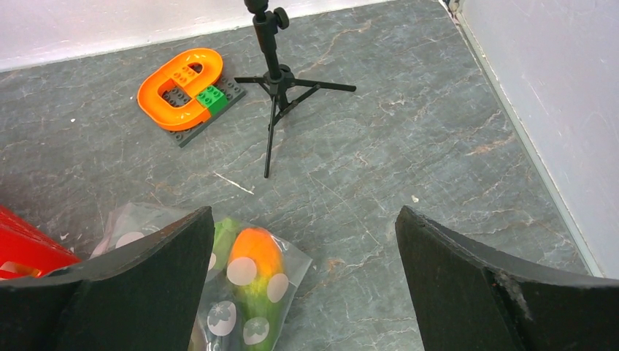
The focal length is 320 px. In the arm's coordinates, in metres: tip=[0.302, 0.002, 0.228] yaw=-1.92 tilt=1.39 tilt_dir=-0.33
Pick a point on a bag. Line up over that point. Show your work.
Bag: at (258, 266)
Spot straight below the gripper: (329, 289)
Error right in the picture ≈ -0.059 m
Error up in the picture ≈ 0.008 m
Picture right, in the arm's axes = (cos(yaw), sin(yaw)) = (cos(-1.92), sin(-1.92)) = (-0.342, -0.940)
Picture up, in the arm's axes = (-sin(yaw), cos(yaw)) = (0.940, -0.342)
Move = error right · picture right + error up · picture up = -0.059 · (-0.342, -0.940) + 0.008 · (0.940, -0.342) = (0.028, 0.053) m
New position = tip + move = (0.302, 0.002) + (0.028, 0.053) = (0.330, 0.055) m
Length of the move = √(0.028² + 0.053²) = 0.060 m
Lined up already (within 0.02 m)? 0.060 ≥ 0.02, so no
